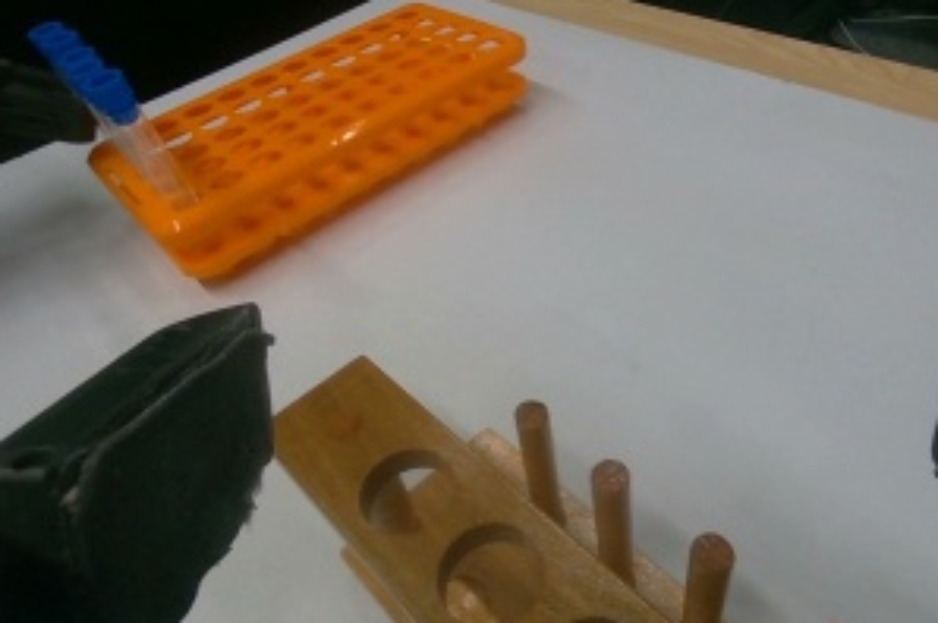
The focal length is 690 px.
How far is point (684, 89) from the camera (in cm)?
44.7
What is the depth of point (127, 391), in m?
0.064
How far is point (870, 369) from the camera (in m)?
0.269
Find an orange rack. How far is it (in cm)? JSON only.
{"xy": [338, 117], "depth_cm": 38.3}
